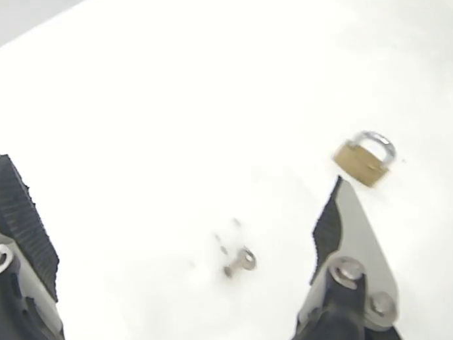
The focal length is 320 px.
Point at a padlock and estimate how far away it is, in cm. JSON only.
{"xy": [356, 162], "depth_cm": 28.2}
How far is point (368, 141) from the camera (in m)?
0.312
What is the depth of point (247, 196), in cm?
31.0
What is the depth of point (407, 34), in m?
0.371
